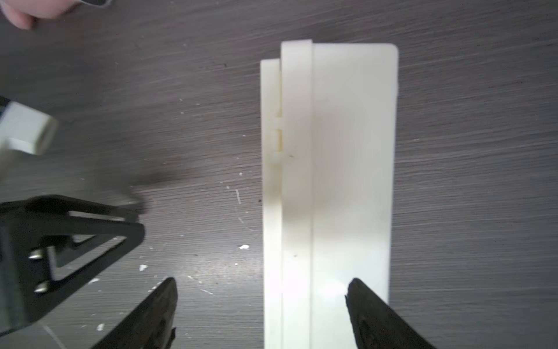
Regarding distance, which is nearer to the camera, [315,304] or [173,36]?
[315,304]

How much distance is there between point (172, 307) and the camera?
89 mm

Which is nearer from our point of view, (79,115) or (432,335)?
(432,335)

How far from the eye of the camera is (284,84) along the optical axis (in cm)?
11.9

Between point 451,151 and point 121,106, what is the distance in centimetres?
37.3

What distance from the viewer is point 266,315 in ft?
0.454

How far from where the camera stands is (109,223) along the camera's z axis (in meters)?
0.149

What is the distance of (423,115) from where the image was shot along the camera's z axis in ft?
0.646

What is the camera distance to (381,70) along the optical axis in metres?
0.119

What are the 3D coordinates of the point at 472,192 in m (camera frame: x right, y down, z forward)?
(0.200, 0.016, 0.194)

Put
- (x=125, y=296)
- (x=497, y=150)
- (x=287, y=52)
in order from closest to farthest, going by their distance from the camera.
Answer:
(x=287, y=52), (x=497, y=150), (x=125, y=296)

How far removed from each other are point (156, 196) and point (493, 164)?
1.200ft

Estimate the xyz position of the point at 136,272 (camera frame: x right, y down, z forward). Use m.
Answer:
(-0.178, 0.118, 0.254)

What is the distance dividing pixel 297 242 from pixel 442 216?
0.174m

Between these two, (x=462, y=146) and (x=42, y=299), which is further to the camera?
(x=462, y=146)

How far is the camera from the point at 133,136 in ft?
0.793

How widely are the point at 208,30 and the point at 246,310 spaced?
307 millimetres

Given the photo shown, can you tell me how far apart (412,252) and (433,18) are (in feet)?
0.717

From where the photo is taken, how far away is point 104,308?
26.6 centimetres

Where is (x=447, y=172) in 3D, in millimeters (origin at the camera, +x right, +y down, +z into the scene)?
(176, -2, 197)

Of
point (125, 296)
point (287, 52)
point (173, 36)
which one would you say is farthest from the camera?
point (125, 296)

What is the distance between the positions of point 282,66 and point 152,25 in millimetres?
211

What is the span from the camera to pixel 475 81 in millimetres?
189
